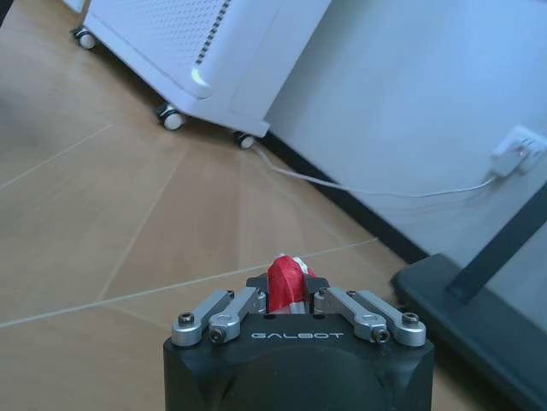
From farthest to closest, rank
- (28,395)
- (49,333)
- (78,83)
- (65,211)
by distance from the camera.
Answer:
(78,83) > (65,211) > (49,333) > (28,395)

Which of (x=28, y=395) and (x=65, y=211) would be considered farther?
(x=65, y=211)

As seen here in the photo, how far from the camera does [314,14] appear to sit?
2.772 ft

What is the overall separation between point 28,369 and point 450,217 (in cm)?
91.5

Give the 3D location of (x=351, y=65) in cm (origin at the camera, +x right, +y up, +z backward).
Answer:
(25.6, 44.2, -103.3)

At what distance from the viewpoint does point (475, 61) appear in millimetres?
847

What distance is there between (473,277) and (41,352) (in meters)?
0.618

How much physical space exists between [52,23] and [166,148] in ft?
2.480

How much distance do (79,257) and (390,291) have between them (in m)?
0.582

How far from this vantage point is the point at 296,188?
96.7 cm

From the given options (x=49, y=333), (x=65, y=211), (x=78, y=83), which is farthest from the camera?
(x=78, y=83)

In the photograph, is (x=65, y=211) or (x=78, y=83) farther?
(x=78, y=83)

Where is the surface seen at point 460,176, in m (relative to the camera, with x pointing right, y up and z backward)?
(0.496, 0.081, -0.862)

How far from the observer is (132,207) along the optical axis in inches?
17.63

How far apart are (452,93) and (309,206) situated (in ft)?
1.575

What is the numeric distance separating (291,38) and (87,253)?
0.737 m

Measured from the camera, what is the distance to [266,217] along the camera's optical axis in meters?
0.679

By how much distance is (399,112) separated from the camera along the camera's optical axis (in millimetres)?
951

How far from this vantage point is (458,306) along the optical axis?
0.556m

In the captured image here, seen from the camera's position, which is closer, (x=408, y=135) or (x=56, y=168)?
(x=56, y=168)

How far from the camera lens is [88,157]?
1.610 feet

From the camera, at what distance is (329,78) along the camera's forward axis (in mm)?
1073

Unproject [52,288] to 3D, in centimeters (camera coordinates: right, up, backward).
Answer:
(-18.3, -6.8, -28.1)
